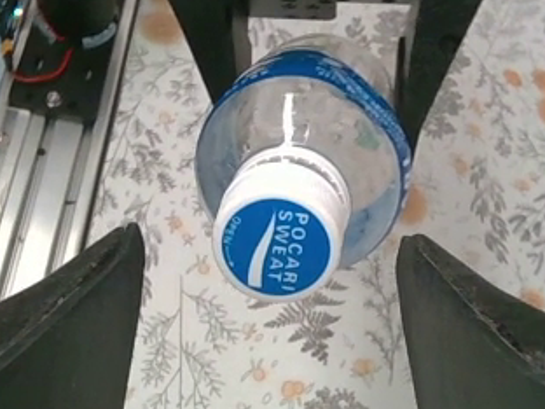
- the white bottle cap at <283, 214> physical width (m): 0.03
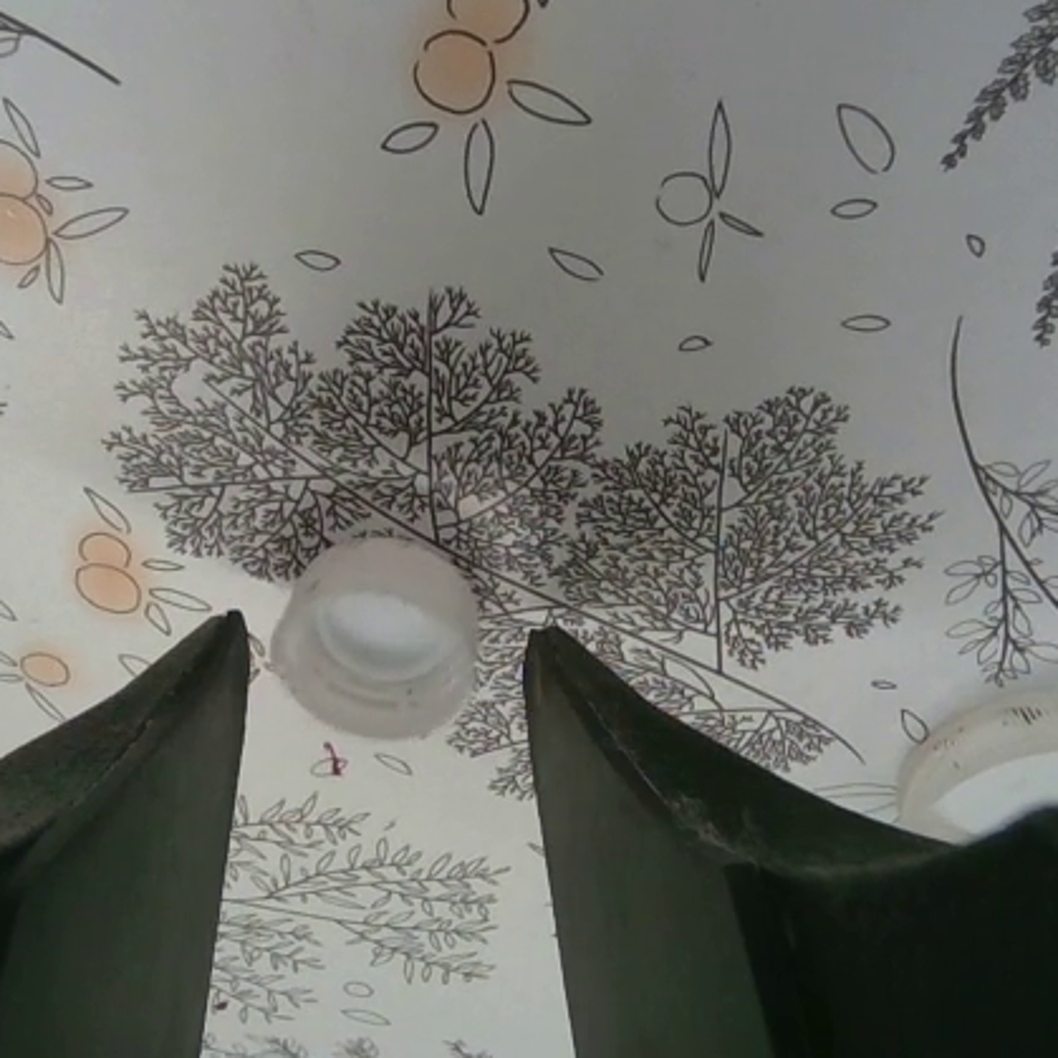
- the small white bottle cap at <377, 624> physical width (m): 0.03
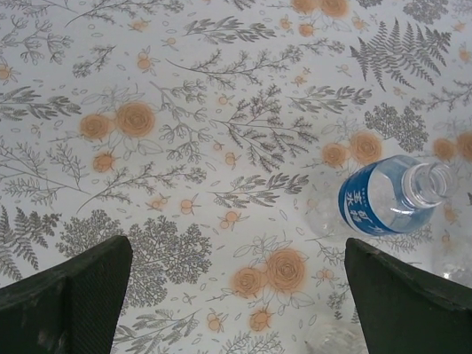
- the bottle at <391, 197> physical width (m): 0.06
